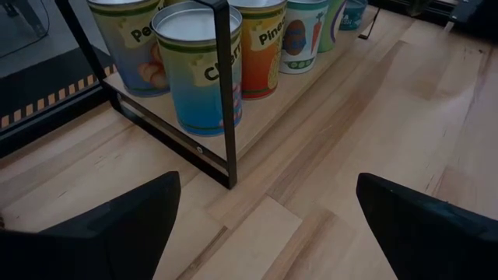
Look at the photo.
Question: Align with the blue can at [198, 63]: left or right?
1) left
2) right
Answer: 1

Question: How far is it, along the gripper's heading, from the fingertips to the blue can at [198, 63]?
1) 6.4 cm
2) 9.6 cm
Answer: 2

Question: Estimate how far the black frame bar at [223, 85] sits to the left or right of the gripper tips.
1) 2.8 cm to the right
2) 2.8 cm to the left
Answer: 2

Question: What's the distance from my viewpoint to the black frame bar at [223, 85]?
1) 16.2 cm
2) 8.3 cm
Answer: 1

